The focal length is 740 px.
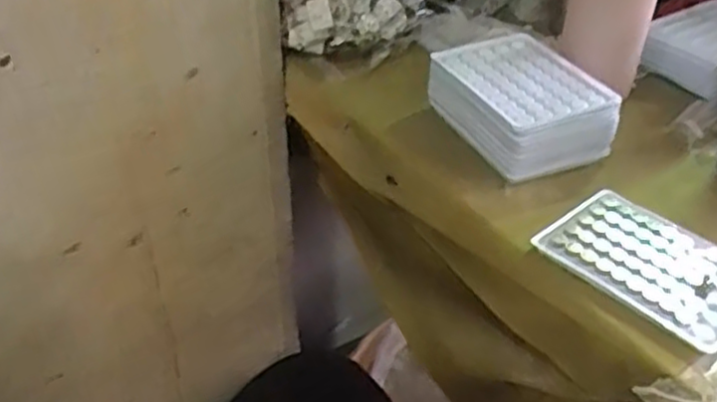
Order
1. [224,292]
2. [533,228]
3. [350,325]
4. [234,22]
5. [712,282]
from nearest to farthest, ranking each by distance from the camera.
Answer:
[712,282], [533,228], [234,22], [224,292], [350,325]

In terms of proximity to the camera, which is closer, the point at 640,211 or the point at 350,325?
the point at 640,211

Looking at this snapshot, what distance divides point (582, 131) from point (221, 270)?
39.8 cm

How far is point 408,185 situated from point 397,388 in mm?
612

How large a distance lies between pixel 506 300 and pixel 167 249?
36.1 cm

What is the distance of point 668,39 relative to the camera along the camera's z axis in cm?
67.2

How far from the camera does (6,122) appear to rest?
57.2cm

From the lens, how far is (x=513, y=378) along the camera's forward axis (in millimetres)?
530

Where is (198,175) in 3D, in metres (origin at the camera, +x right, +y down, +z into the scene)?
(-0.149, -0.024, 0.691)

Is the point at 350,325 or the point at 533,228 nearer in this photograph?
the point at 533,228

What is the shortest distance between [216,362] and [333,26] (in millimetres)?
405

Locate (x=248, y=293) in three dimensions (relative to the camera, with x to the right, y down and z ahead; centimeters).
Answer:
(-12.0, 10.1, 80.7)

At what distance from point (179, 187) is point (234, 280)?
14.0 centimetres

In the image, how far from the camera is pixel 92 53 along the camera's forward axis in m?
0.575

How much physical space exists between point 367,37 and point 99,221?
0.296 m

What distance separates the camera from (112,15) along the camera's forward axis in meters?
0.567

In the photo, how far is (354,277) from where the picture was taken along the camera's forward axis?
1241 mm

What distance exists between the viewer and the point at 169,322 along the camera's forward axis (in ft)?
2.513

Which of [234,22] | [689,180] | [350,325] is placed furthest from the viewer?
[350,325]

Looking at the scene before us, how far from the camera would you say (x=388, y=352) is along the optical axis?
110.4 centimetres

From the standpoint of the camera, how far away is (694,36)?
2.221 feet

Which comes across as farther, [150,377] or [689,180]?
[150,377]

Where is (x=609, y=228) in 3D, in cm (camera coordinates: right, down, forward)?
(17.1, 1.9, 49.7)
